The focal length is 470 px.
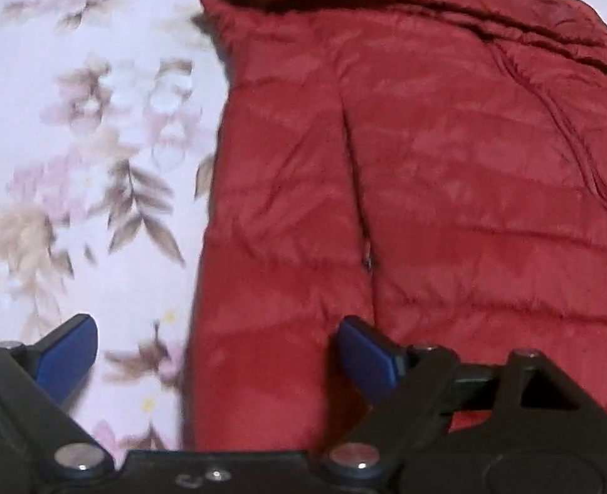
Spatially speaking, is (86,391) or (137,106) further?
(137,106)

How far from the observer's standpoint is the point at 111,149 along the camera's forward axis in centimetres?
19.7

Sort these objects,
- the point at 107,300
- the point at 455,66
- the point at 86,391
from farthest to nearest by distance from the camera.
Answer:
the point at 455,66 → the point at 107,300 → the point at 86,391

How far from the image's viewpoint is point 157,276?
0.16 meters

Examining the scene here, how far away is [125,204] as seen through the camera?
178 mm

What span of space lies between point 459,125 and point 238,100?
0.11 meters

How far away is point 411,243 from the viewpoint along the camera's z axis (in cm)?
17.5

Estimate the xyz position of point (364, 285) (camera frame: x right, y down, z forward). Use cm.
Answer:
(2.2, 1.3, 16.4)

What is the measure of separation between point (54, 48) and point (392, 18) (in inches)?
9.02

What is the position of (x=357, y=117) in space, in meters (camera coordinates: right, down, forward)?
(0.027, -0.061, 0.220)

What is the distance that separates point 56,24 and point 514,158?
299 mm

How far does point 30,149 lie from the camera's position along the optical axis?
0.617 feet

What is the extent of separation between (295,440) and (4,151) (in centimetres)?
17.8

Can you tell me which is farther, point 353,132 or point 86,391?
point 353,132

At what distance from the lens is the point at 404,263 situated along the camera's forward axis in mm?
169

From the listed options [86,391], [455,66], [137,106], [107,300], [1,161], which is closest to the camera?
[86,391]

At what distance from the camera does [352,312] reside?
15.7 centimetres

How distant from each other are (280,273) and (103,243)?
0.07 meters

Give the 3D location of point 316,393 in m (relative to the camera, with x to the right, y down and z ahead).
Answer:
(0.005, 0.044, 0.139)

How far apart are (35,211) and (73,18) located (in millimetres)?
192

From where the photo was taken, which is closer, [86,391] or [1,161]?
[86,391]

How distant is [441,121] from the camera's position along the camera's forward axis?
0.733 feet

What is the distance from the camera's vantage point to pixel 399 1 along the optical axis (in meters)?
0.31
